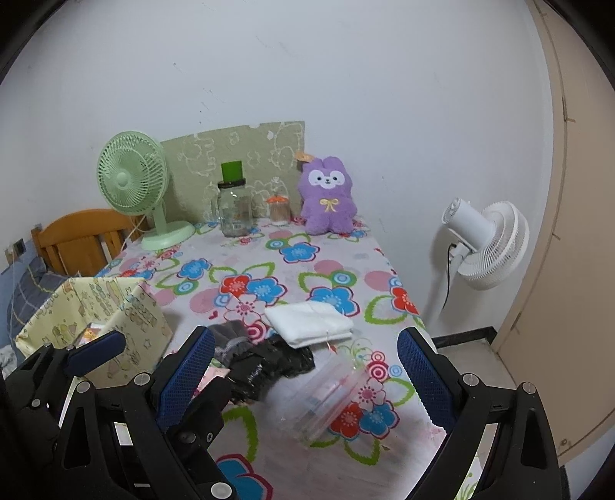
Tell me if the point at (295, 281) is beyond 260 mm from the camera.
yep

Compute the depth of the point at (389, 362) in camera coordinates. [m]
0.247 m

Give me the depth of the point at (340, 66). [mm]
484 mm

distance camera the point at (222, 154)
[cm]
61.0 cm

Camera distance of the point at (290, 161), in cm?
62.8 cm

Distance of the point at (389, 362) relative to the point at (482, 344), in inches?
49.4 in

